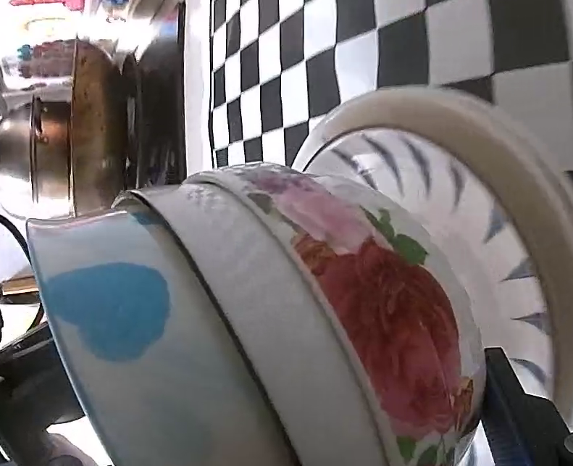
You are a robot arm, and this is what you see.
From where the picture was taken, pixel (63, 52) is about 31 in away.
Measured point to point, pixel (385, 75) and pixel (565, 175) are 4 in apart.
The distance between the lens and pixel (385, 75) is 8 in.
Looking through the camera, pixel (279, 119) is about 13 in away.
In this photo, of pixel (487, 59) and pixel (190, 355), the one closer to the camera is pixel (190, 355).
